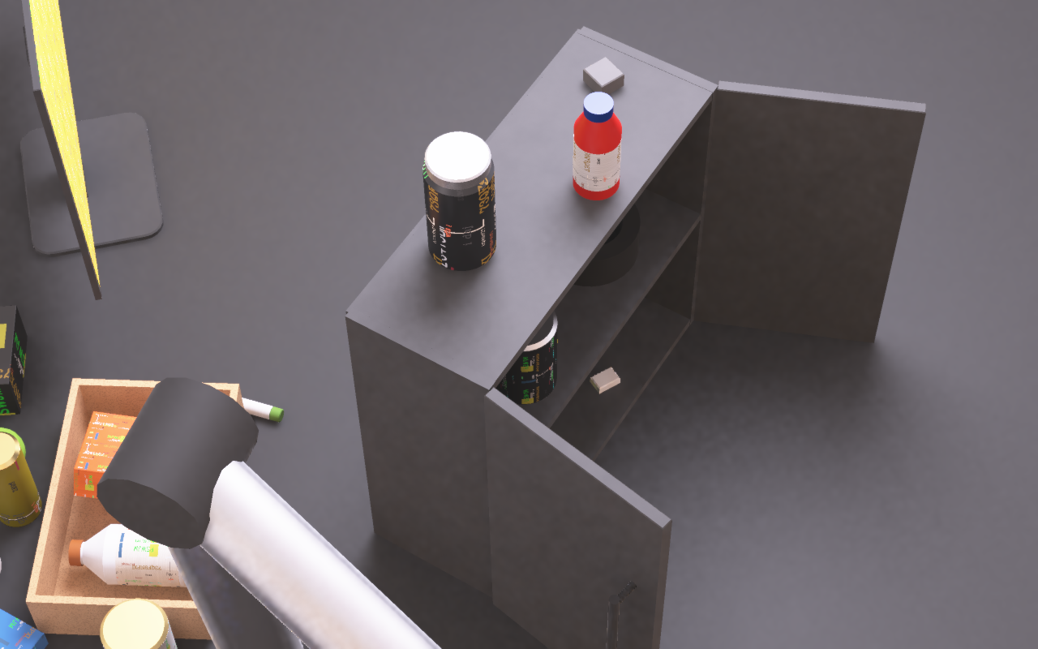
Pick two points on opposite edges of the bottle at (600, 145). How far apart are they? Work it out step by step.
Real size ~ 4.8 cm
Opposite edges: (573, 145), (620, 146)
Size in the image = sqrt((620 - 573)**2 + (146 - 145)**2) = 47 px
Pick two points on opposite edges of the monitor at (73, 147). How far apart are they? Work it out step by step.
Real size ~ 17.1 cm
Opposite edges: (21, 154), (149, 138)
Size in the image = sqrt((149 - 21)**2 + (154 - 138)**2) = 129 px
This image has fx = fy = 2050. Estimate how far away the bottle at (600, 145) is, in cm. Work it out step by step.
Distance = focal length * real size / size in the image = 2050 * 4.8 / 47 = 209.4 cm
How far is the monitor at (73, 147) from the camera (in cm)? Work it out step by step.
Distance = focal length * real size / size in the image = 2050 * 17.1 / 129 = 271.7 cm
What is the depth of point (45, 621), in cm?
230.6
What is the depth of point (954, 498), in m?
2.423
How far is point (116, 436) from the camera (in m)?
2.378
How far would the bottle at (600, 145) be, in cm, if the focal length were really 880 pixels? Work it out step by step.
Distance = focal length * real size / size in the image = 880 * 4.8 / 47 = 89.9 cm
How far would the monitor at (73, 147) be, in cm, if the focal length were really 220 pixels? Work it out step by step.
Distance = focal length * real size / size in the image = 220 * 17.1 / 129 = 29.2 cm
